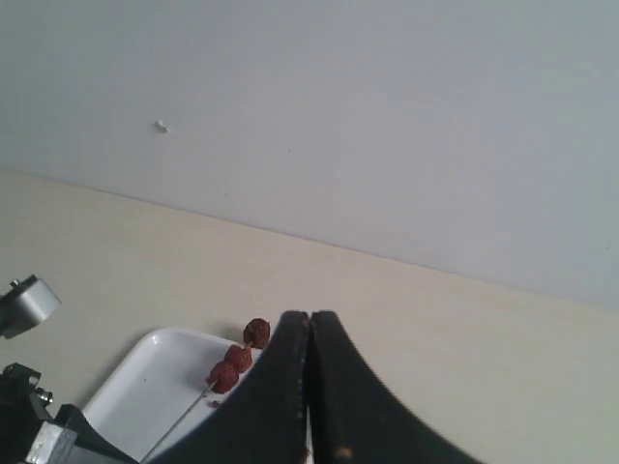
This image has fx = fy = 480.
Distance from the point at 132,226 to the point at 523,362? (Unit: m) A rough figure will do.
~0.51 metres
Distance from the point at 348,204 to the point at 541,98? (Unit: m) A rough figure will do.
~0.24 metres
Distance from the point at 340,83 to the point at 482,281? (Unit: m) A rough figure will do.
~0.30 metres
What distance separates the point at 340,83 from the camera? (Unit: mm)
Close to 520 millimetres.
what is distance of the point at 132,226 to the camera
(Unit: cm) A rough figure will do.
It's roughly 66 centimetres from the lens.
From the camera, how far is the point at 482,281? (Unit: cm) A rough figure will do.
Depth: 60 centimetres.
